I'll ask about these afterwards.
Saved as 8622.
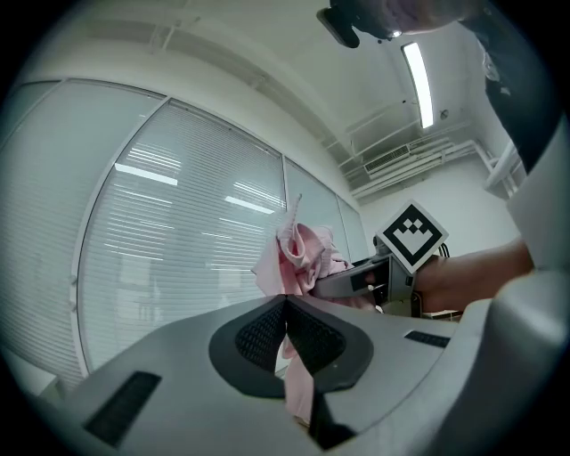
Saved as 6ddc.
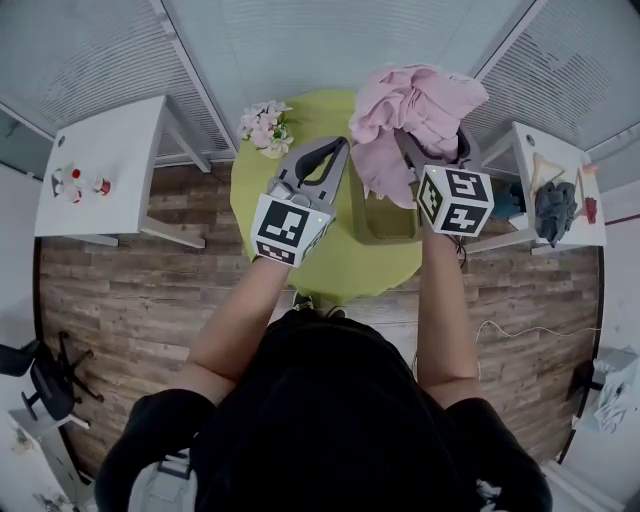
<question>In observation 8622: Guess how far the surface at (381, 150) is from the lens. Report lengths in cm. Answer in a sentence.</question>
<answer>The distance between the camera and the surface at (381, 150) comes out to 217.7 cm.</answer>
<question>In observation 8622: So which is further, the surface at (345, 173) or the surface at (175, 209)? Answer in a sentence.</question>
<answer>Checking the surface at (345, 173) against the surface at (175, 209), the farther from the camera turns out to be the surface at (345, 173).</answer>
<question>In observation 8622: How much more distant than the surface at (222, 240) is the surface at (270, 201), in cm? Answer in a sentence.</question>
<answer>The depth of the surface at (270, 201) exceeds that of the surface at (222, 240) by 30.6 cm.</answer>
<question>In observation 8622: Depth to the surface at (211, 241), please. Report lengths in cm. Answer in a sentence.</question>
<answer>The distance from the camera to the surface at (211, 241) is 61.0 cm.</answer>
